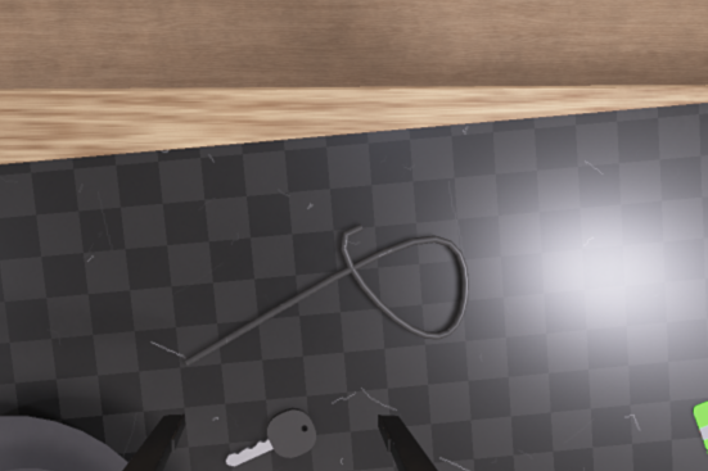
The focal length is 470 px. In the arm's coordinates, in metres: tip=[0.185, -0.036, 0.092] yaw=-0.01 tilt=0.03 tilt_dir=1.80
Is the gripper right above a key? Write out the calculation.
Key: at (282, 436)
Spot straight below the gripper: (284, 343)
Error right in the image ~ 0.000 m
Error up in the image ~ -0.052 m
Image right, in the arm's axes = (cos(yaw), sin(yaw)) = (cos(-0.01), sin(-0.01)) = (1.000, -0.010)
Image up, in the arm's axes = (-sin(yaw), cos(yaw)) = (0.010, 1.000)
Move = error right * image right + error up * image up = 0.000 * (1.000, -0.010) + (-0.052) * (0.010, 1.000) = (-0.001, -0.052) m
Target = tip + move = (0.185, -0.036) + (-0.001, -0.052) = (0.184, -0.088) m
Length of the move = sqrt((-0.001)**2 + (-0.052)**2) = 0.052 m
Lined up (within 0.02 m)? 0.052 >= 0.02, so no
